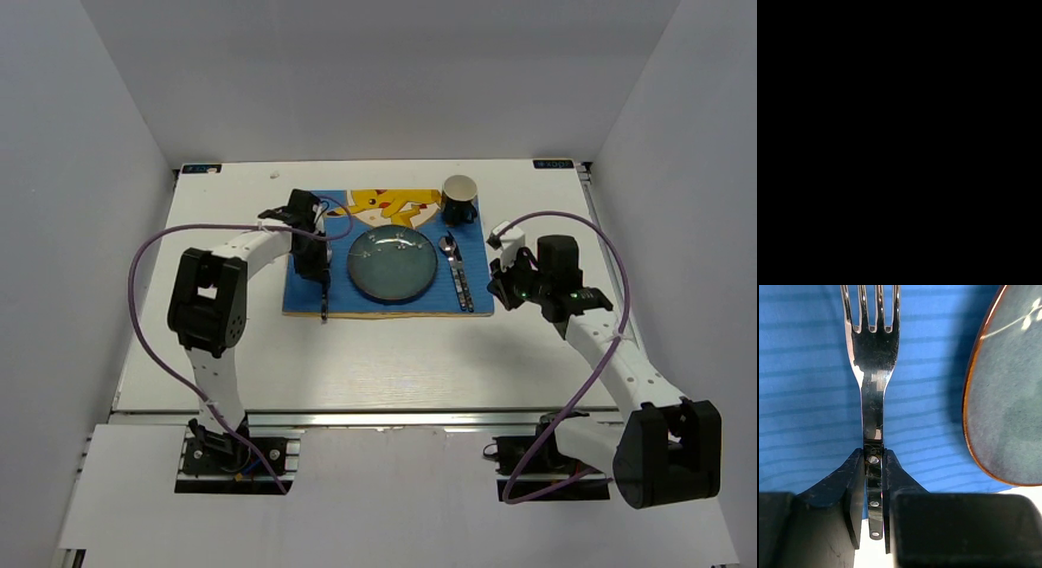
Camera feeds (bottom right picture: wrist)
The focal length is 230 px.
Estimate the left/right move needed to align the gripper with the plate at x=1023, y=403. Give it in centimeters. Just the number. Use signs: + is right.
Answer: 10.7
Still short of the plate at x=1023, y=403 after the jaws advance 2.7 centimetres straight ahead? Reply YES or NO.
Answer: YES
distance camera the fork at x=873, y=373
Give it in centimeters. Just the number.
Answer: 11.1
Is the fork at x=873, y=373 within 3 centimetres of the gripper's line of approach? Reply YES or NO.
Answer: NO
